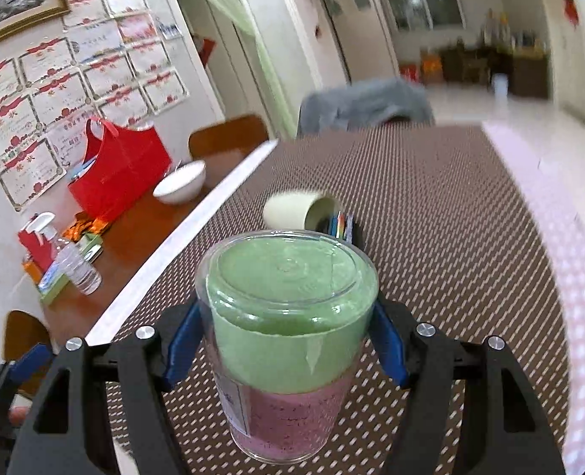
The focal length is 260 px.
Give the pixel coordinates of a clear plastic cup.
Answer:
[284, 333]

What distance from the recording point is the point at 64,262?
16.39 inches

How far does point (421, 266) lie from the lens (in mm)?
291

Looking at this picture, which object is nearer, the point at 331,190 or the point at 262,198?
the point at 331,190

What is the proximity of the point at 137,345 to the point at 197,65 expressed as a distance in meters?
1.710

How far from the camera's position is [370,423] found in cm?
18.3

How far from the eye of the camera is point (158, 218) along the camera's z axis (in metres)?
0.644

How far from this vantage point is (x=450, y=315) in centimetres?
23.2

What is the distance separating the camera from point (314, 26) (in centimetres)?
199.8

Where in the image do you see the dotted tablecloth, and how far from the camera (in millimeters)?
(454, 214), 331 millimeters

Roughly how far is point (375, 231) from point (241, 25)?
2.132 m

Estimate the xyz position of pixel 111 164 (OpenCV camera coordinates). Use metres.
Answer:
(-0.646, -0.245, 0.744)

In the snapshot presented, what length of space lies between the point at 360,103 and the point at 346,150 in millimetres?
379

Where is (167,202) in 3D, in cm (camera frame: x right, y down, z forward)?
(-34.6, -9.2, 66.3)

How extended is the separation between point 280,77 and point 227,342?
8.086 ft

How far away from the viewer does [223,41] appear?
1808 mm

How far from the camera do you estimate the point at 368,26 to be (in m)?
2.545

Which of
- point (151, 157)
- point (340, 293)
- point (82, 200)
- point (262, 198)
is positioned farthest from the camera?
point (151, 157)

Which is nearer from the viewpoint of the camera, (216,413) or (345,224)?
(216,413)
